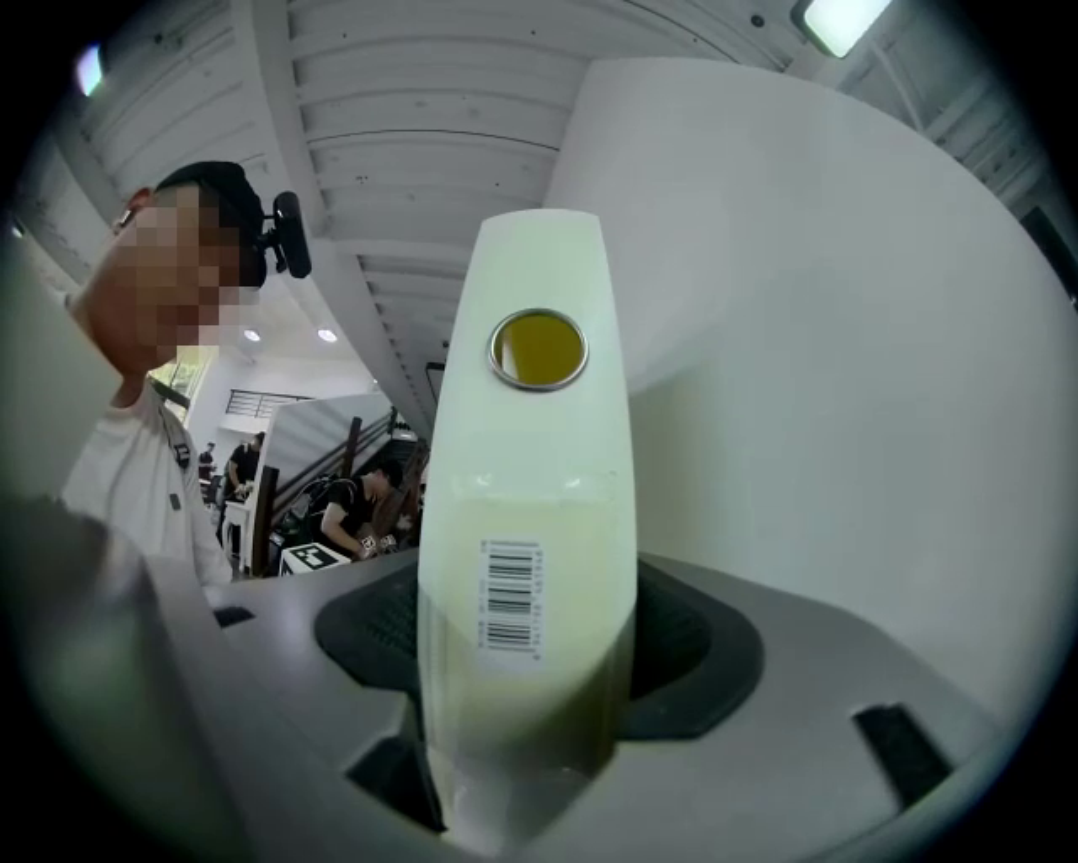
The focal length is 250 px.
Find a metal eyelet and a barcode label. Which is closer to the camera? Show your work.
Metal eyelet: pixel (536, 349), depth ≈ 10.0 cm
Barcode label: pixel (509, 595), depth ≈ 7.7 cm
Depths: 7.7 < 10.0
Answer: barcode label
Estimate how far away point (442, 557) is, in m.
0.081
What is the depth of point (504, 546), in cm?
8.2
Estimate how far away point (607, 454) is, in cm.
9.1
